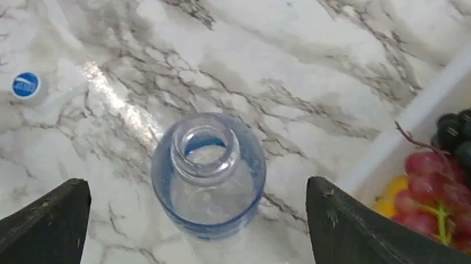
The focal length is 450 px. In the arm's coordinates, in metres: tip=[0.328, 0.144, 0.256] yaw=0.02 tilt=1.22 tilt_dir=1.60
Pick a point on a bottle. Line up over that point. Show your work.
Bottle: pixel (207, 168)
Going straight down, the gripper lands at: (205, 225)
Gap right in the image ≈ 0.002 m
Gap up in the image ≈ 0.018 m
Image right, in the arm's axes = (cos(yaw), sin(yaw)) = (cos(0.02), sin(0.02)) = (1.000, 0.020)
Image up, in the arm's axes = (-sin(yaw), cos(yaw)) = (-0.020, 1.000)
Move = gap right × image right + gap up × image up = 0.002 × (1.000, 0.020) + 0.018 × (-0.020, 1.000) = (0.002, 0.018) m
Goal = tip + move = (0.328, 0.144) + (0.002, 0.018) = (0.330, 0.162) m
Length of the move = √(0.002² + 0.018²) = 0.018 m
Lined up already (within 0.02 m)? 0.018 < 0.02, so yes
